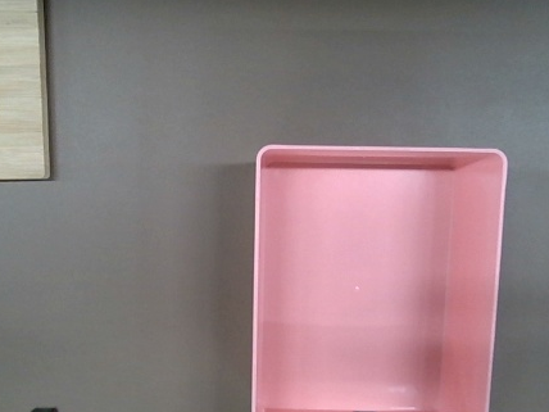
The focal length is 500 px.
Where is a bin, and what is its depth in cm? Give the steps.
Location: (472, 304)
Endpoints: (254, 302), (496, 307)
Apparent size = √((496 − 254)² + (307 − 302)²) = 242 px
Physical size ≈ 25.8 cm
Depth = focal length × physical size ÷ apparent size = 500 × 25.8 ÷ 242 = 53.3 cm
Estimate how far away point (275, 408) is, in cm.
60.6
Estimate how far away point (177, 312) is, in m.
0.598
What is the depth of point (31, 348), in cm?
60.5
